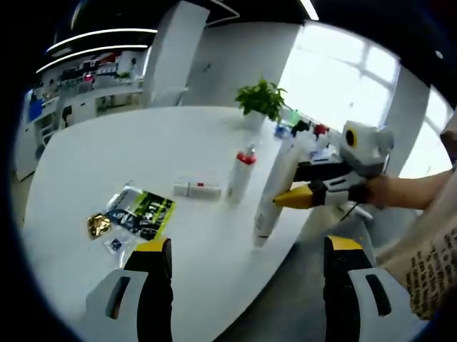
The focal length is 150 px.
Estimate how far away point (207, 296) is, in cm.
18.5
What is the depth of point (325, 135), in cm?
90.9
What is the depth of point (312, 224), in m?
0.390
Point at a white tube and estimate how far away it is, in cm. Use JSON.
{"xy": [283, 171], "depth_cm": 18.5}
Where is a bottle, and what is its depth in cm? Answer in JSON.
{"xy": [245, 162], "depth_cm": 32.4}
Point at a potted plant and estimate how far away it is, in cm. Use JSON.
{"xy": [260, 100], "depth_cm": 87.9}
